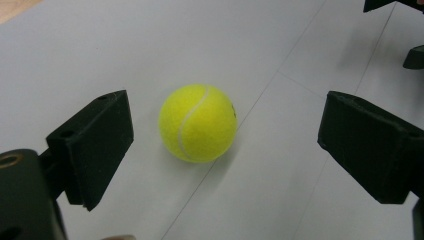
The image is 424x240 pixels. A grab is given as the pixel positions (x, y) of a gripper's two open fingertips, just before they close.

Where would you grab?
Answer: [[146, 121], [247, 133]]

